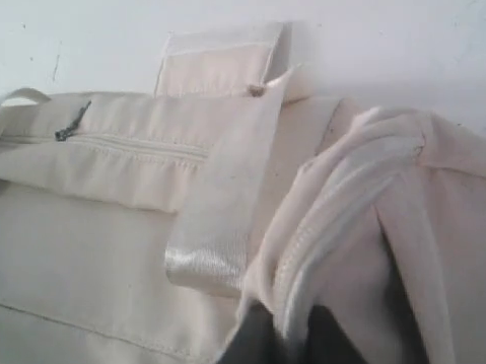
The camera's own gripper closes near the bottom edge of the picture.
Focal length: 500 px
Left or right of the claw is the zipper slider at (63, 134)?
Left.
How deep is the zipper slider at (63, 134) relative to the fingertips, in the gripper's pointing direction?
21.2 cm.
